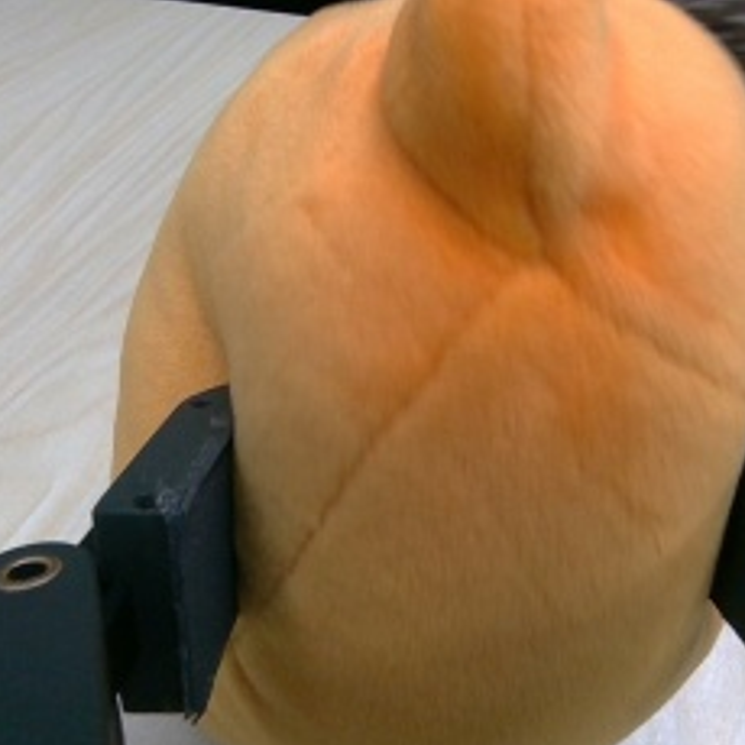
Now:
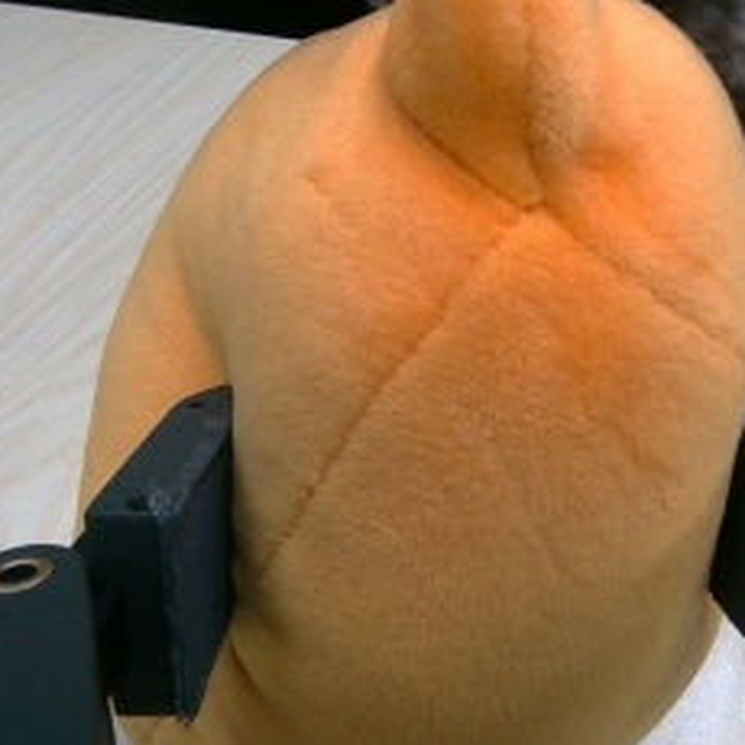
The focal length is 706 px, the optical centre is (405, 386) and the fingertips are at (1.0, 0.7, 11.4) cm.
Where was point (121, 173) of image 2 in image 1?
[139, 143]
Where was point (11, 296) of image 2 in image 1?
[39, 259]
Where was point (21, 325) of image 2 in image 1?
[51, 286]
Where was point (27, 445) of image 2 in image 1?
[66, 396]
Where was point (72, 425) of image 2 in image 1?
[108, 380]
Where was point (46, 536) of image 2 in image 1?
[77, 498]
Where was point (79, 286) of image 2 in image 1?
[104, 250]
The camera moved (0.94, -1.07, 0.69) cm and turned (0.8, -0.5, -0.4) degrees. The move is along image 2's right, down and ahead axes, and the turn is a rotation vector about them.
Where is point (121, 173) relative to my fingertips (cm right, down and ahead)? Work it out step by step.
Match in image 1: (139, 143)
Lens distortion: small
Without the rotation = (139, 143) rotated by (-0.8, 0.5, 0.4) degrees = (149, 153)
Disparity in x = 149 - 121 = 28 px
Pixels from centre = 149 - 405 = -256 px
Depth = (focal length * move right - pixels from centre * move ahead) / disparity = (706 * 0.94 - (-256) * 0.69) / 28 = (663.64 - (-176.64)) / 28 = 840.28 / 28 = 30.0 cm
Right of the camera = (x - centre x) * depth / focal length = (121 - 405) * 30.0 / 706 = -12.1 cm
Down from the camera = (y - centre y) * depth / focal length = (173 - 386) * 30.0 / 706 = -9.1 cm
Offset = (right, down, depth) - fingertips = (-12.1, -9.1, 30.0) - (1.0, 0.7, 11.4) = (-13.1, -9.8, 18.6) cm
Between the fingers? no
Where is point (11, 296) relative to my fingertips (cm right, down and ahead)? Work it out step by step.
Match in image 1: (39, 259)
Lens distortion: small
Without the rotation = (39, 259) rotated by (-0.8, 0.5, 0.4) degrees = (49, 267)
Disparity in x = 49 - 11 = 38 px
Pixels from centre = 49 - 405 = -356 px
Depth = (focal length * move right - pixels from centre * move ahead) / disparity = (706 * 0.94 - (-356) * 0.69) / 38 = (663.64 - (-245.64)) / 38 = 909.28 / 38 = 23.9 cm
Right of the camera ≈ -13.5 cm
Down from the camera ≈ -3.1 cm
Offset = (right, down, depth) - fingertips = (-13.5, -3.1, 23.9) - (1.0, 0.7, 11.4) = (-14.5, -3.8, 12.5) cm
Between the fingers? no
